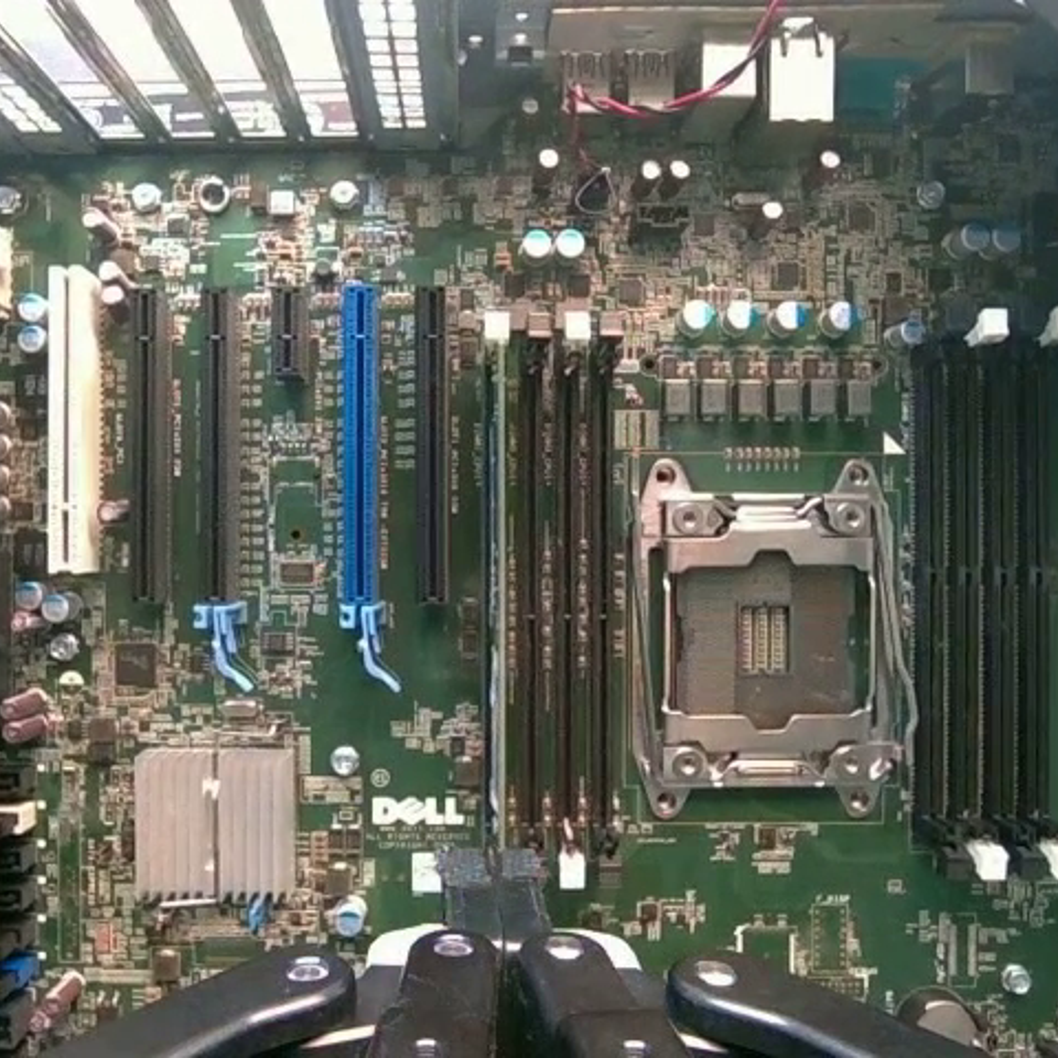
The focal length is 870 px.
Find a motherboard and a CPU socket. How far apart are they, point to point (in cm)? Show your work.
Motherboard: at (567, 490), depth: about 25.1 cm
CPU socket: at (763, 638), depth: about 25.0 cm
Offset in the image plane: about 7.1 cm
Depth offset = 25.1 - 25.0 = 0.1 cm
Distance = sqrt(offset in the image plane^2 + depth offset^2) = sqrt(7.1^2 + 0.1^2) = 7.1 cm
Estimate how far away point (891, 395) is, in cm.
25.3
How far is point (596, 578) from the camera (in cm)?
25.1
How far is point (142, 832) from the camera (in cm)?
24.4
